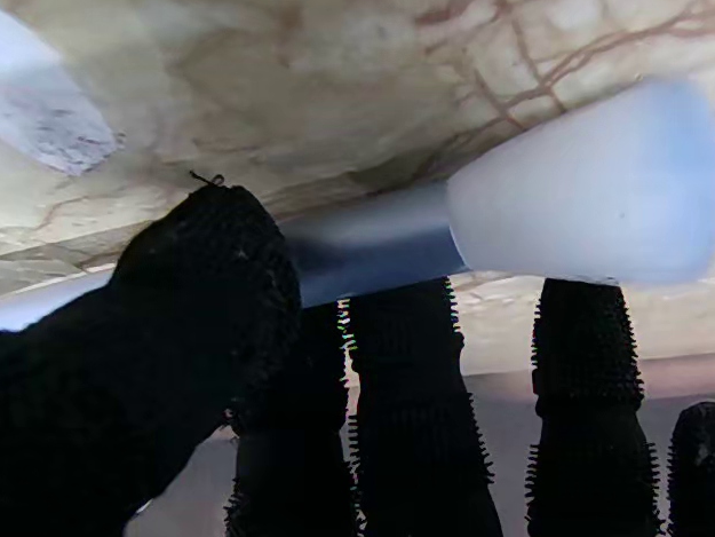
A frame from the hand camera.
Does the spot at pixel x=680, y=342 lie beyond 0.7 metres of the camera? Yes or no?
no
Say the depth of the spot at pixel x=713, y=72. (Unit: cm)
Roughly 7.3 centimetres.
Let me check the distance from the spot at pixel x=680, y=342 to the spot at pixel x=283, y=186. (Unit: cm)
Somewhere around 30.9 centimetres.
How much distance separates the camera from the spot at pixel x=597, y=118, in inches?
3.2 inches or so.
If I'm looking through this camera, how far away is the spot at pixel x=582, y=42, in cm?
6.8 centimetres from the camera.
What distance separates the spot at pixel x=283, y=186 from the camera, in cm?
The depth is 10.9 centimetres.
